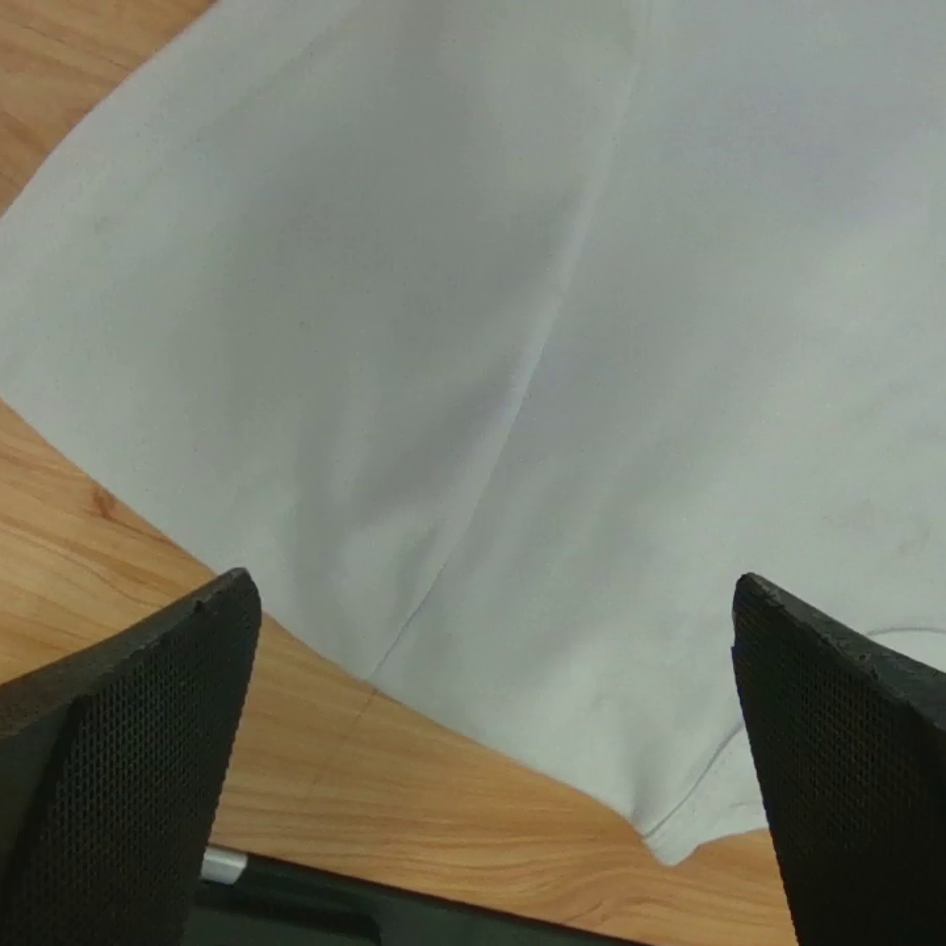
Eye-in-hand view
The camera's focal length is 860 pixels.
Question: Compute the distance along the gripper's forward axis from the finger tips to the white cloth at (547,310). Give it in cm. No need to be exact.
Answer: 9 cm.

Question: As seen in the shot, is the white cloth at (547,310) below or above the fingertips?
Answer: Above.

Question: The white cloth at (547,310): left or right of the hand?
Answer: Right.

